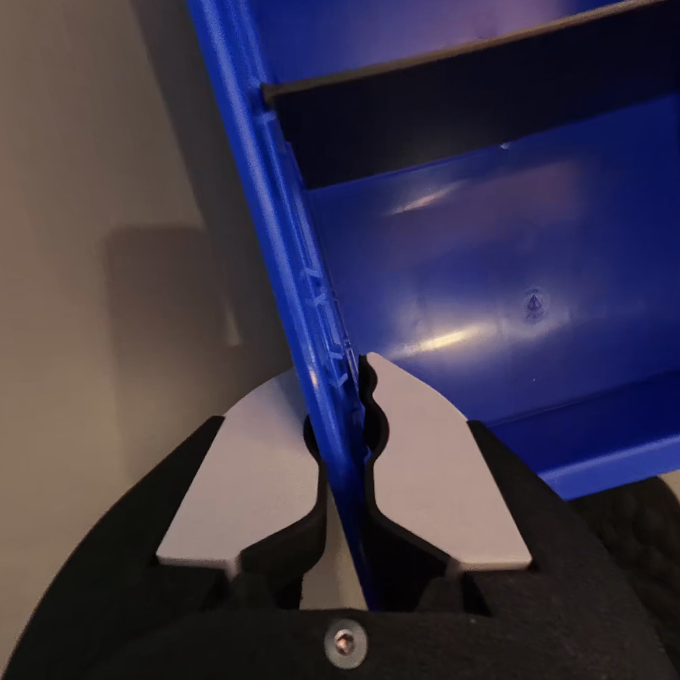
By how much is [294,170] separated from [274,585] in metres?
0.13

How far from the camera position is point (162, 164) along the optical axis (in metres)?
0.18

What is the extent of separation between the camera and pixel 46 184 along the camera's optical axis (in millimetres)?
176

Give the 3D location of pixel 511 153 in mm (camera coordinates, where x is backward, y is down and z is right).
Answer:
(-180, -83, 79)

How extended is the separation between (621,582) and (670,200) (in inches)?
7.84

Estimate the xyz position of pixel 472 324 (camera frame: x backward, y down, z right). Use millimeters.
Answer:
(-183, -6, 65)

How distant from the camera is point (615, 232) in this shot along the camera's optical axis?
18.3 cm

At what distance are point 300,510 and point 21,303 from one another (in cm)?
18.2

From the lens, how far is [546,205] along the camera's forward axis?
0.18 m

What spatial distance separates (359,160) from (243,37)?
2.32 inches

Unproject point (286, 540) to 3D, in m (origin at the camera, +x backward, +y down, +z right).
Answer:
(-0.063, 0.036, -0.010)

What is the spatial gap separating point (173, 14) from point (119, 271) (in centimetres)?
10.8

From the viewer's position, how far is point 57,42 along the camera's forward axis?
0.17 metres

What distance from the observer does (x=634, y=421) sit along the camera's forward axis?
157mm

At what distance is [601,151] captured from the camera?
0.594 ft

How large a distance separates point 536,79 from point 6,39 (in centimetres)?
20.9

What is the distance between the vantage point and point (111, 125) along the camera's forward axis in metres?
0.18

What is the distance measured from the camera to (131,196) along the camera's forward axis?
0.18m
